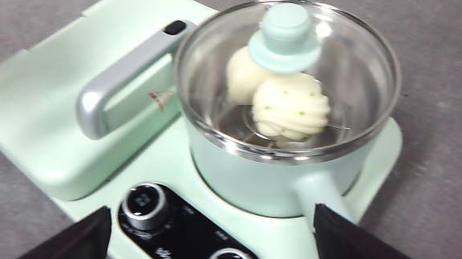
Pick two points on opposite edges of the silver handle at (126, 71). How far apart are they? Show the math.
True span ≈ 11.5 cm
Edge pixels: (81, 128), (163, 27)
Apparent span = √((163 - 81)² + (128 - 27)²) = 130 px
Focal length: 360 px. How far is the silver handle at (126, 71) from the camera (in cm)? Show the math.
Depth = focal length × true span / apparent span = 360 × 11.5 / 130 = 31.8 cm
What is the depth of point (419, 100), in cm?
42.5
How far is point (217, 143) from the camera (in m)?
0.23
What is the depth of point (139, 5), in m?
0.41
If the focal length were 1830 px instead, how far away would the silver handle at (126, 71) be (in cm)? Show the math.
Depth = focal length × true span / apparent span = 1830 × 11.5 / 130 = 161.9 cm
